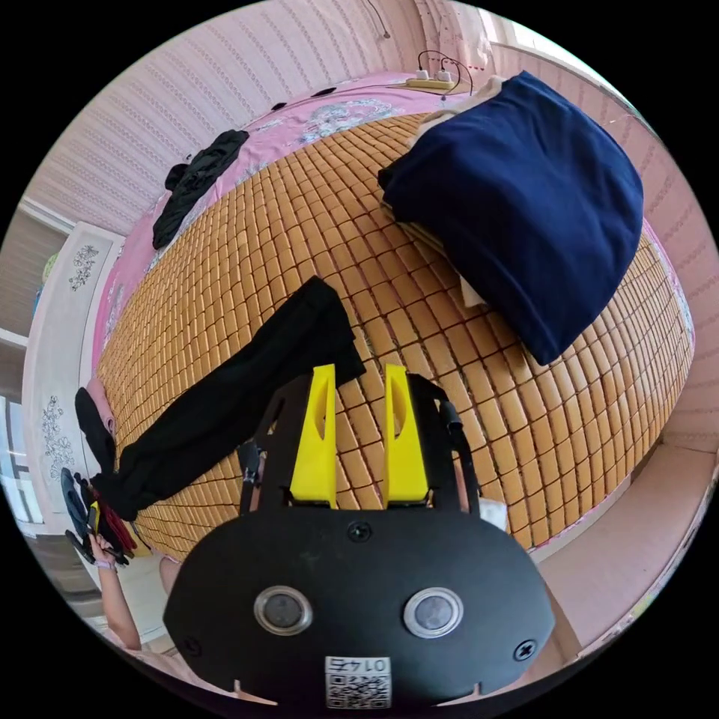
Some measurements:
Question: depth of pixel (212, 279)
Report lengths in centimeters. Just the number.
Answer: 30.0

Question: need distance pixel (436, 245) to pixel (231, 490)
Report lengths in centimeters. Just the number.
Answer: 40.8

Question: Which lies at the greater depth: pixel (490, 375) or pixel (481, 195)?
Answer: pixel (490, 375)

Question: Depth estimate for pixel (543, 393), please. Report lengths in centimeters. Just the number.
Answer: 16.0

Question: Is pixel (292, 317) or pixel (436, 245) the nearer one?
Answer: pixel (436, 245)

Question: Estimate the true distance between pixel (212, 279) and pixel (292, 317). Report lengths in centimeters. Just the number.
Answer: 21.5

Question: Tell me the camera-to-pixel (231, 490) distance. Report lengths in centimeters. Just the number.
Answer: 23.2

